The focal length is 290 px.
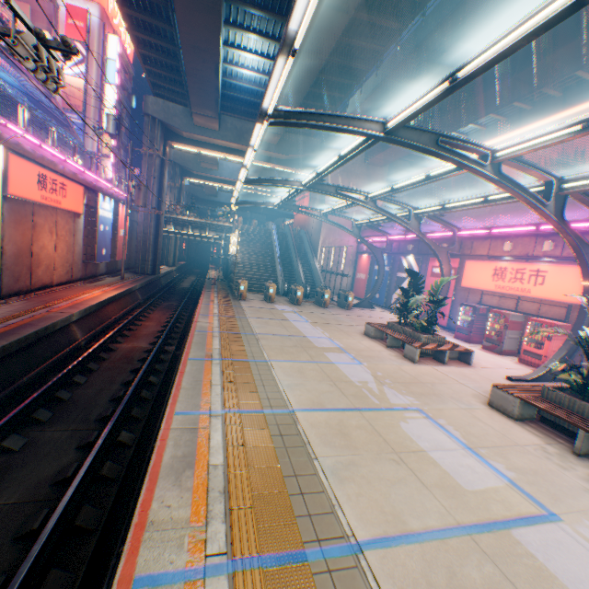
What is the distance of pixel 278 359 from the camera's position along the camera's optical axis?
9344 mm

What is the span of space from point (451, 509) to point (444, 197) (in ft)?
121

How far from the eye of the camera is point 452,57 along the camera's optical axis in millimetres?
16688

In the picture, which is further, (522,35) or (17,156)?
(17,156)

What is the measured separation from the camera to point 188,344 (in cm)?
972

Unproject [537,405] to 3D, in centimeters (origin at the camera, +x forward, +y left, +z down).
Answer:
(678, -558, 255)

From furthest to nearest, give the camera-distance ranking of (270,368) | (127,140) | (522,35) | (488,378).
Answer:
(127,140) → (488,378) → (270,368) → (522,35)

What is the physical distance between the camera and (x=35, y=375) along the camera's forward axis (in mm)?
8727

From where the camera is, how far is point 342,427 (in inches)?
232

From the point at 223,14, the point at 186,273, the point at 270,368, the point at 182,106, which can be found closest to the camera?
the point at 270,368

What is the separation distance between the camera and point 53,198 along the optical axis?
14211mm

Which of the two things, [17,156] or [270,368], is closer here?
[270,368]

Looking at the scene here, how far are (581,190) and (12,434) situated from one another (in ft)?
52.2

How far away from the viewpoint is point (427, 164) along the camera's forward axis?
29.0 metres

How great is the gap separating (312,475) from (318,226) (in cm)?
2849

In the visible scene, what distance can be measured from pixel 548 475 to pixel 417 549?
353 cm

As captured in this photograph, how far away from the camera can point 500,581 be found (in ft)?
10.6

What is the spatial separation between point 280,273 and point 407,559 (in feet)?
78.8

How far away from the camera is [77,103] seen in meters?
41.6

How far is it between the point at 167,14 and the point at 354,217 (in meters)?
21.2

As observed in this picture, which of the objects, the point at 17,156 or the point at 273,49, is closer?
the point at 17,156

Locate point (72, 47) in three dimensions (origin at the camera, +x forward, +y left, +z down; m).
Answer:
(4.70, 3.55, -3.95)

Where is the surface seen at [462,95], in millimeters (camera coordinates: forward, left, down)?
(18266, -10417, -12358)
